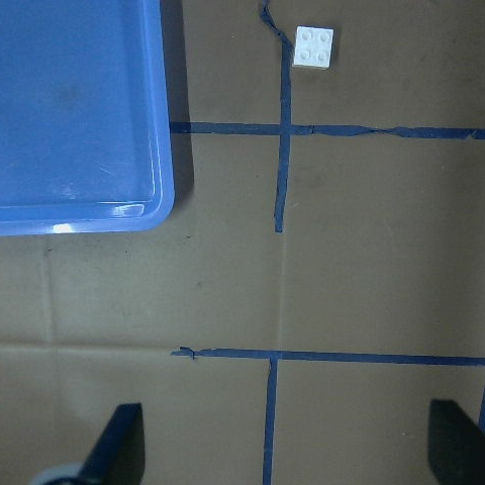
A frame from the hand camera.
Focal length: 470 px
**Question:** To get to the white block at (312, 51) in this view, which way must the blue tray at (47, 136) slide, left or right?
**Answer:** right

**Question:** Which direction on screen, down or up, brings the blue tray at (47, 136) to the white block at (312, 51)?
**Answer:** up

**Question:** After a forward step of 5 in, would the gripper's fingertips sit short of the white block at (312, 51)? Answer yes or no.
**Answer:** yes

